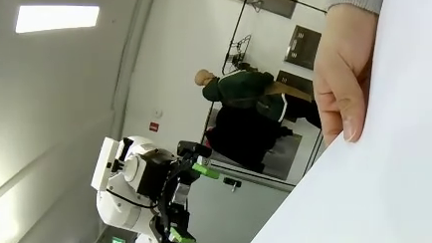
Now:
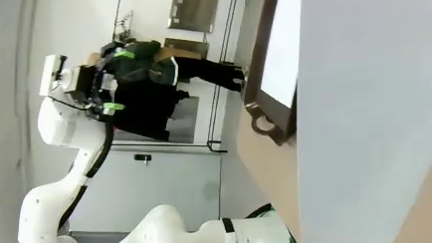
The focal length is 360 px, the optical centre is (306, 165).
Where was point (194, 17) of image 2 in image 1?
[312, 55]
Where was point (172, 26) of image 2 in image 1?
[289, 59]
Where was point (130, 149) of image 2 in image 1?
[222, 172]
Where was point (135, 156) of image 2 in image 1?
[225, 180]
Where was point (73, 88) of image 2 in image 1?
[135, 185]
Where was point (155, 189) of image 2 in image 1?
[237, 217]
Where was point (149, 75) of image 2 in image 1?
[256, 106]
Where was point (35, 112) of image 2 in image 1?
[132, 110]
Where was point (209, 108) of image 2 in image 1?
[310, 149]
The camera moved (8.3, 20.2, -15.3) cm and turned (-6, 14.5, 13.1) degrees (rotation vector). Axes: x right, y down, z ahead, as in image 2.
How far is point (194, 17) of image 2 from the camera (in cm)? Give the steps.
In image 1: (312, 55)
Lens distortion: too large to triangulate
Depth: about 379.1 cm
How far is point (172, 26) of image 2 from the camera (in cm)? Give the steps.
In image 1: (289, 59)
Lens distortion: too large to triangulate
Depth: about 371.9 cm
